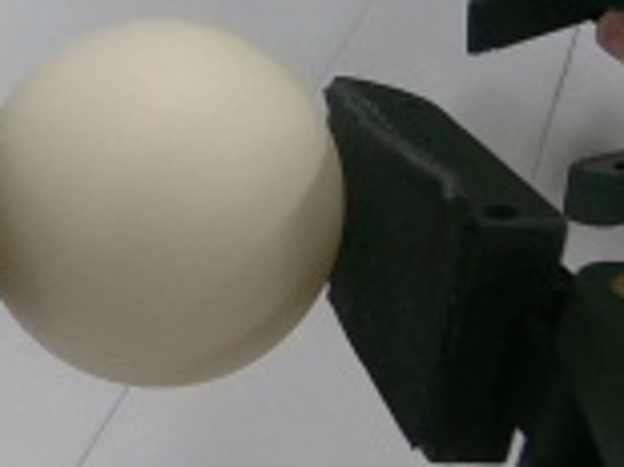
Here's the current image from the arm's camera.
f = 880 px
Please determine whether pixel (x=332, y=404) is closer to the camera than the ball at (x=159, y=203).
No.
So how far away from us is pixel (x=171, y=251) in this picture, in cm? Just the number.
9.4
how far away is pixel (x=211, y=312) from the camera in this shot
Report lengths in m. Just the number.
0.098
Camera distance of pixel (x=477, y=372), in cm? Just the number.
9.2
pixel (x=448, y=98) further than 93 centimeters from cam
No.
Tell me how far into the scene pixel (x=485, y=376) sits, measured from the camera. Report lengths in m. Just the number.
0.092
